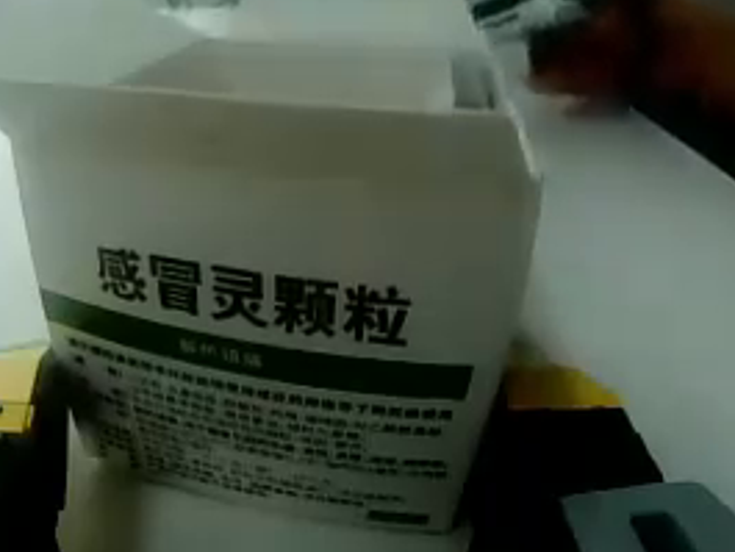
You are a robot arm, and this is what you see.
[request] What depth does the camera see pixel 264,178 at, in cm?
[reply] roughly 6.9 centimeters
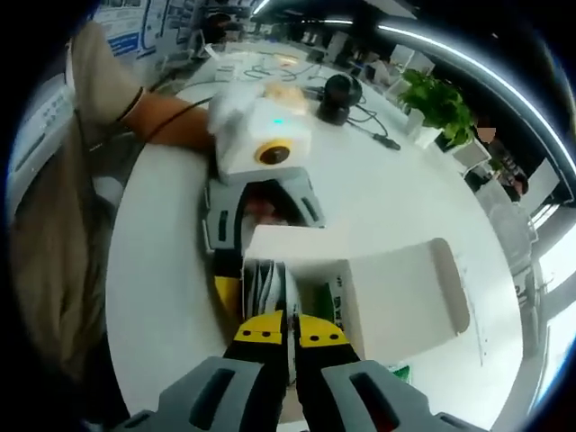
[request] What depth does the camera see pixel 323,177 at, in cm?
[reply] roughly 30.0 centimeters
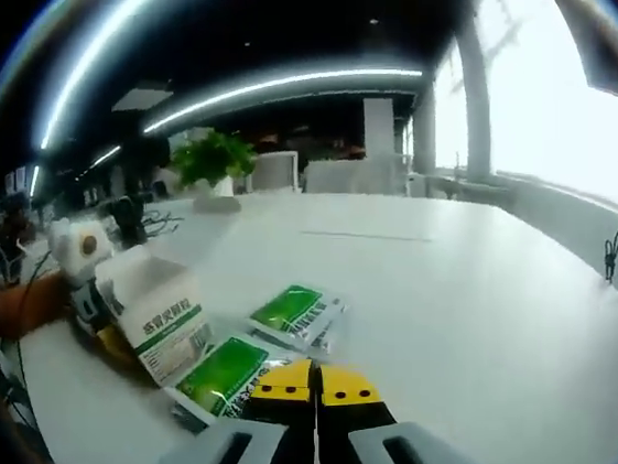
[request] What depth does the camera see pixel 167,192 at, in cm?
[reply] roughly 295.8 centimeters
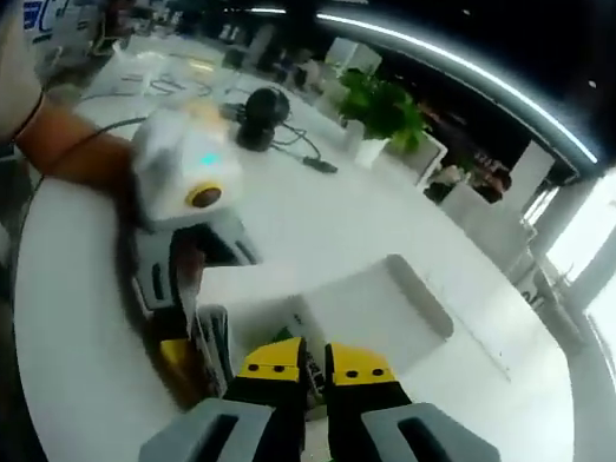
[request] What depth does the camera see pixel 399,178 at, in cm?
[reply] roughly 99.3 centimeters
